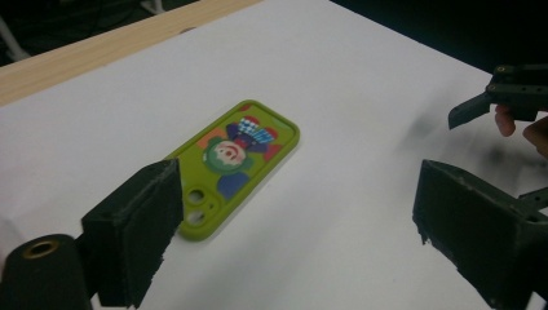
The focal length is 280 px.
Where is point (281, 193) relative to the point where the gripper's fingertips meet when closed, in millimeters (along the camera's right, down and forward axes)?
(-3, 27, 138)

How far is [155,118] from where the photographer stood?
285mm

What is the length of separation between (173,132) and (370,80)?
262mm

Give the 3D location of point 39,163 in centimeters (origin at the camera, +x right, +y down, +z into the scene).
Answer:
(-19.9, 0.7, 23.6)

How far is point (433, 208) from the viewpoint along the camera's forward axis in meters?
0.084

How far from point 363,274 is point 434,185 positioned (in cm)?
16.0

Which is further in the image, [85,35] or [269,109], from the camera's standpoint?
[85,35]

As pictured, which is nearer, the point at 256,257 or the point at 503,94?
the point at 256,257

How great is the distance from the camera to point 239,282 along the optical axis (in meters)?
0.201

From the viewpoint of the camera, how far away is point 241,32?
1.334 ft

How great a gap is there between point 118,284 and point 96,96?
290 millimetres

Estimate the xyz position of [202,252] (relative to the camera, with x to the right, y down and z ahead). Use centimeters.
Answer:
(-5.4, 7.3, 21.0)

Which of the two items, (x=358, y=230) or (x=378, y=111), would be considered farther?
(x=378, y=111)

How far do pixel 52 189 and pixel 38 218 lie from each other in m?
0.026

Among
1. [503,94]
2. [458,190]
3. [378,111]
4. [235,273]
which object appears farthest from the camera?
[378,111]

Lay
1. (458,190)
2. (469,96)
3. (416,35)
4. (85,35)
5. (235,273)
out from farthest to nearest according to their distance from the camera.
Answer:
(85,35) → (416,35) → (469,96) → (235,273) → (458,190)

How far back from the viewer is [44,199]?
21.7 centimetres

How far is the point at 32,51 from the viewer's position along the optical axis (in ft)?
4.422

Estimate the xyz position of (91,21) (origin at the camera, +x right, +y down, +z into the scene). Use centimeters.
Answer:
(-102.8, -75.3, 156.3)

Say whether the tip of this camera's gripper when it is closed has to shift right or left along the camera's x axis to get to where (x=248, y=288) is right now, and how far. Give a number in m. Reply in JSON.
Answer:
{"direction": "left", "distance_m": 0.028}

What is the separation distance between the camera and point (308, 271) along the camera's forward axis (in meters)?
0.213

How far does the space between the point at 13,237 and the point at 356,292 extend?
9.85 inches

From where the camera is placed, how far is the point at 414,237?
244 millimetres

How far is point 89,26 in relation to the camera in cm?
153.3

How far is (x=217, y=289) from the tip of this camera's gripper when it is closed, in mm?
130

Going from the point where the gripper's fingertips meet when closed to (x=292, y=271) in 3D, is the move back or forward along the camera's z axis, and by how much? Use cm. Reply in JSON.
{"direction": "forward", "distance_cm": 9.7}

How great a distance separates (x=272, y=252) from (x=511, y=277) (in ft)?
0.566
